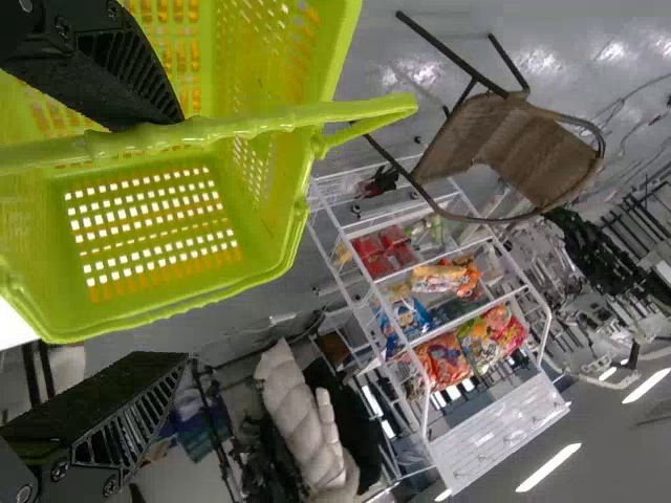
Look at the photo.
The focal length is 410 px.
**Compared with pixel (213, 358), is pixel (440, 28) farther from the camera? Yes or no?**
No

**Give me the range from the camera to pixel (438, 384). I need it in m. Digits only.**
1.71

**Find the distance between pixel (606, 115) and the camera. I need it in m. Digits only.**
3.16

